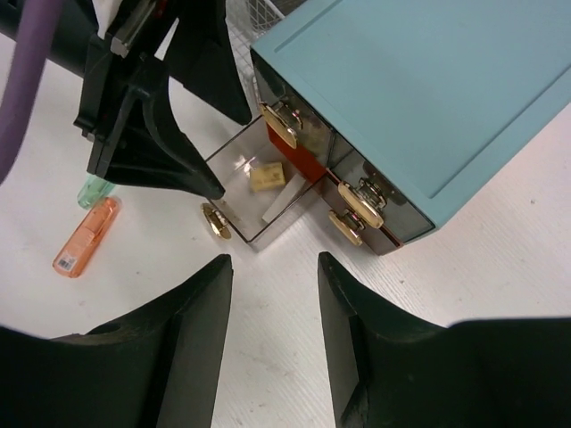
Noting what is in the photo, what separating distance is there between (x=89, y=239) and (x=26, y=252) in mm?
73

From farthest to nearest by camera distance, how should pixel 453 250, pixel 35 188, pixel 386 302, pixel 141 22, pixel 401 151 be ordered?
1. pixel 35 188
2. pixel 453 250
3. pixel 401 151
4. pixel 141 22
5. pixel 386 302

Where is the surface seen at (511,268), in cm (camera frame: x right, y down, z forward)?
(21.2, 5.0, 33.0)

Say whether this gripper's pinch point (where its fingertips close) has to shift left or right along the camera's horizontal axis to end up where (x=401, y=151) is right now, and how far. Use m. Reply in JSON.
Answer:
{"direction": "right", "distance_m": 0.072}

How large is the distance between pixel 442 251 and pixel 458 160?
15.7cm

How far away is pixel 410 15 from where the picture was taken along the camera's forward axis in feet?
0.745

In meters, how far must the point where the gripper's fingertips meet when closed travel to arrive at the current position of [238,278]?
0.197

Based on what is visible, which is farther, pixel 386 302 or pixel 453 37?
pixel 453 37

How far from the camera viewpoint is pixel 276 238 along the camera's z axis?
0.345 meters

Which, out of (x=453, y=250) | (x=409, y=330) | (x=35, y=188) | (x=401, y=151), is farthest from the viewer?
(x=35, y=188)

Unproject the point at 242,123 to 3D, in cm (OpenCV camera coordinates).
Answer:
(-3.7, -7.7, 29.1)

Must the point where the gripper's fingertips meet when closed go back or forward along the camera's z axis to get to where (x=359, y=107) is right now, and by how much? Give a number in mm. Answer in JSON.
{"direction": "forward", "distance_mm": 64}

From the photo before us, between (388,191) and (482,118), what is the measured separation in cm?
7.1

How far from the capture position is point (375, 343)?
0.196 ft

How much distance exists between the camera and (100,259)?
345 millimetres

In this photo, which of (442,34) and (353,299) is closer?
(353,299)

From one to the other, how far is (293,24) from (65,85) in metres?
0.304

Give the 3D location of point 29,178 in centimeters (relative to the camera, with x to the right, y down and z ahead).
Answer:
(-27.1, -4.0, 36.7)

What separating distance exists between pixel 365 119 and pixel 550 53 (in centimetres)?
12.5

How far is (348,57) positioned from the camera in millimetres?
221

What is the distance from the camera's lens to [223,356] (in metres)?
0.322

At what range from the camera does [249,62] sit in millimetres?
389

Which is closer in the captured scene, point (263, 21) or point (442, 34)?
point (442, 34)

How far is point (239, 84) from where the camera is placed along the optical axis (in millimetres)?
258

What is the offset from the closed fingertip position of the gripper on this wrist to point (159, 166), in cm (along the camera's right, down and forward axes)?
(-7.5, -5.1, 7.1)

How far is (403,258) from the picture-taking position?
0.336 meters

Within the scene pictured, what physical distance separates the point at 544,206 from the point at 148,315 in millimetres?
386
